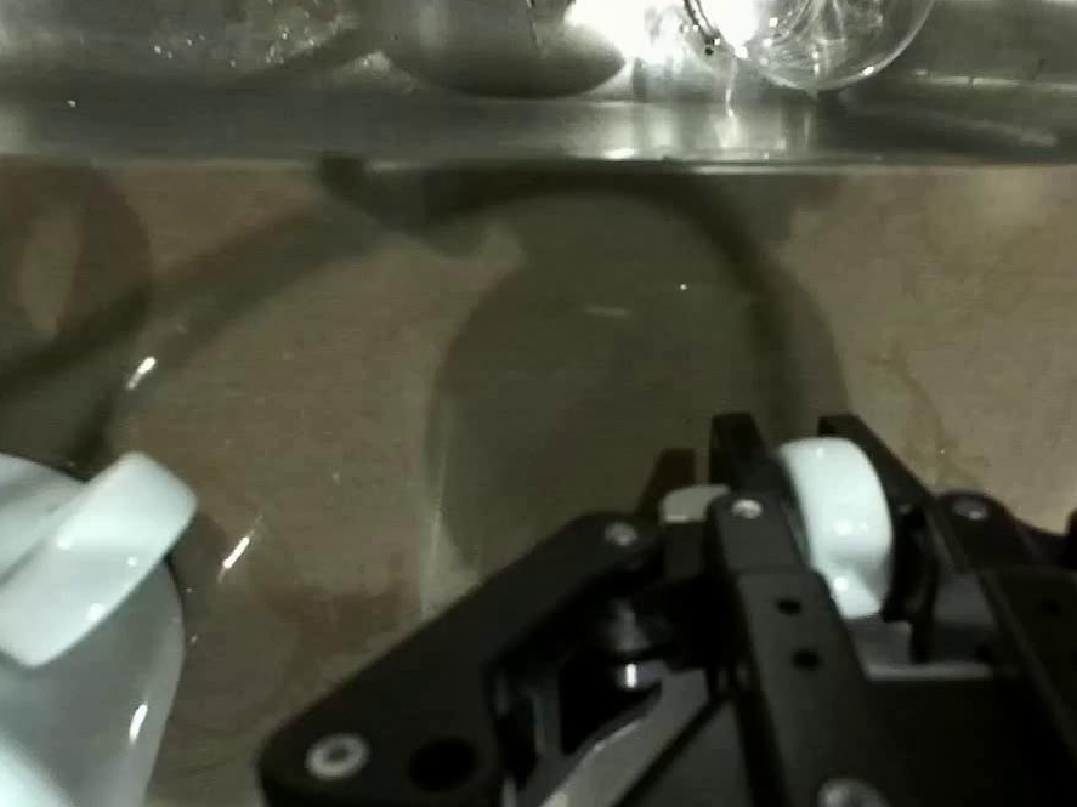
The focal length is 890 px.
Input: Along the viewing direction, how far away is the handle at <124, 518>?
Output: ~12.8 cm.
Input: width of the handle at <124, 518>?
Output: ~1.3 cm.
